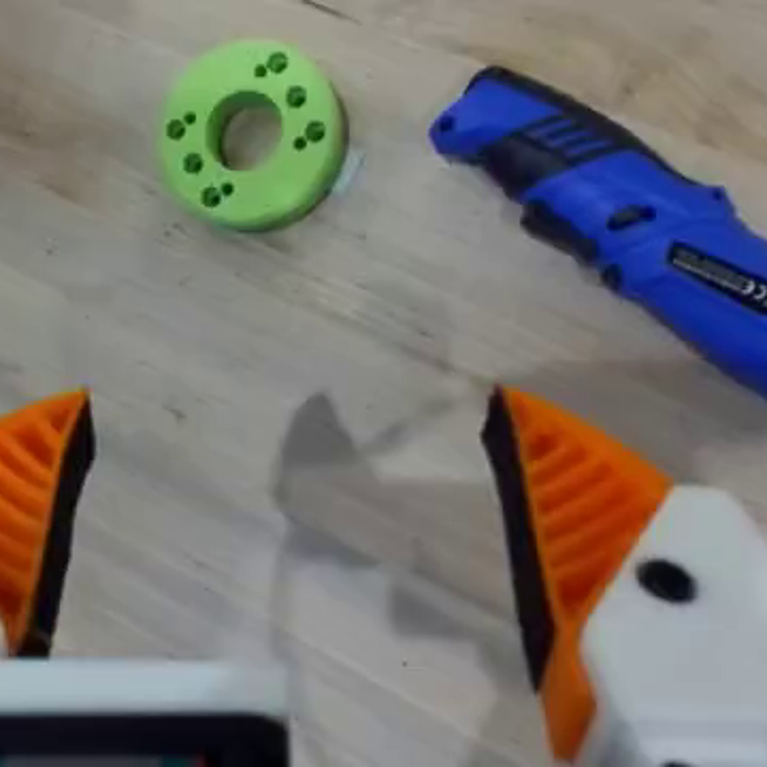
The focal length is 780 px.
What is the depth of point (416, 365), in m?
0.365
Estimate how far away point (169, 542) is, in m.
0.395
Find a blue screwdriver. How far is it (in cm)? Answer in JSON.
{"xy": [650, 224], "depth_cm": 30.4}
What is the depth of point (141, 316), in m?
0.400
